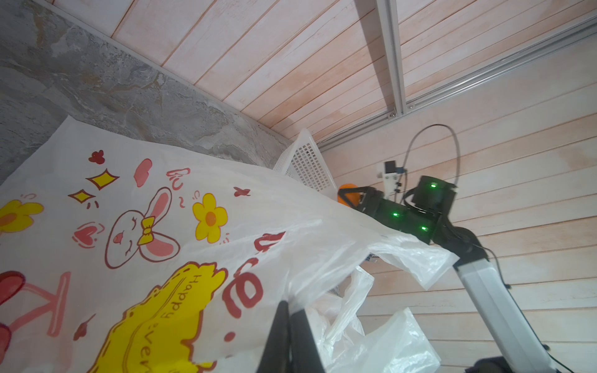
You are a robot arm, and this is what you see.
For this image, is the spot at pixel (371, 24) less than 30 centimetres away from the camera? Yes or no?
no
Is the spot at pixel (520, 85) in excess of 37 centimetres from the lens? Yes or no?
yes
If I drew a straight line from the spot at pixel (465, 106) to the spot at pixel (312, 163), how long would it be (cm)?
52.7 centimetres
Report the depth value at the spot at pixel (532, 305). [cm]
58.1 centimetres
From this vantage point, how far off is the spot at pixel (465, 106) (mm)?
674 millimetres
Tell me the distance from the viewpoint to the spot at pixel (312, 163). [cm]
66.2 centimetres
